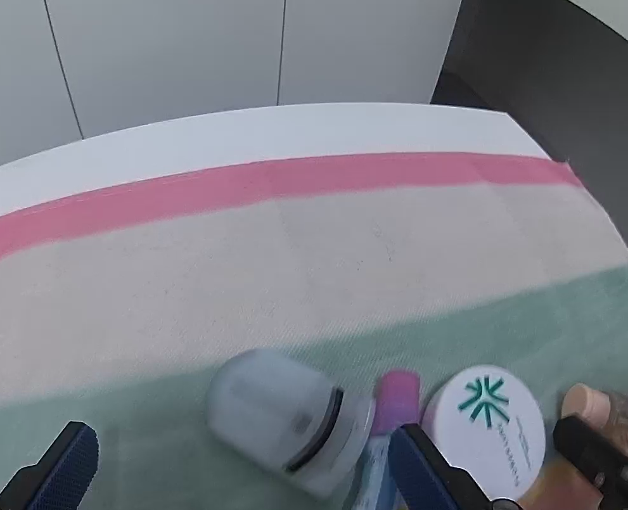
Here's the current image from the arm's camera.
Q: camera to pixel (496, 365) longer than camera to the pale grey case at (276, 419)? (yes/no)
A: Yes
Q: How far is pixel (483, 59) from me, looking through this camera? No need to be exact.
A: 56 inches
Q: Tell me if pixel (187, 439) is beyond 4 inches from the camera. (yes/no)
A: Yes
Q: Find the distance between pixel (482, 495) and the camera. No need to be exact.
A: 3 inches
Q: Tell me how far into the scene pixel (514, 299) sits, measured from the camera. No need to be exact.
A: 7 inches
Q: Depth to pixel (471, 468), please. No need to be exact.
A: 5 inches
